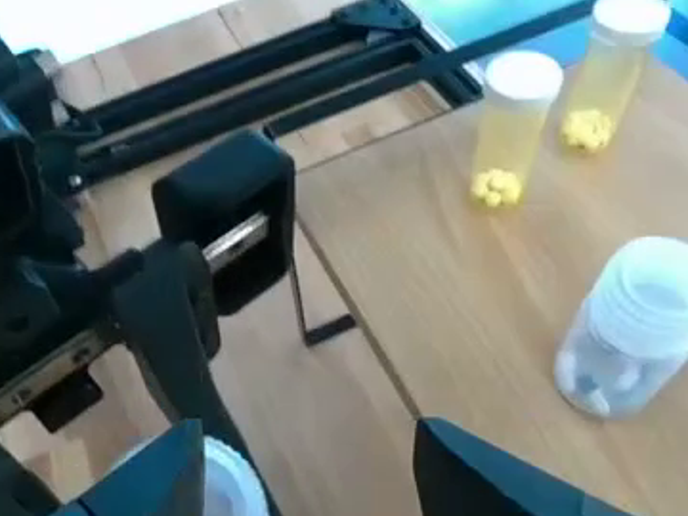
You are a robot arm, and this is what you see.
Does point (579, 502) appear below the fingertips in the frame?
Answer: Yes.
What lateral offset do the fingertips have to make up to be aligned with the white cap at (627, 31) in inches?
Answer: 5.0 inches right.
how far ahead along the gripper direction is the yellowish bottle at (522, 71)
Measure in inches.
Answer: Around 5.7 inches.
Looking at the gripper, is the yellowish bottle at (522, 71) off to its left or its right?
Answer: Right.
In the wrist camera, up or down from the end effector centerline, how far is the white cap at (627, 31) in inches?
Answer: 3.2 inches up.
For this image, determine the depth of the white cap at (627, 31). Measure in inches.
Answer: Around 9.0 inches.
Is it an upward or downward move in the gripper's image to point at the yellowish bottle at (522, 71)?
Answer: Up.
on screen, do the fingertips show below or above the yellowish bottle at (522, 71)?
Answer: Below.
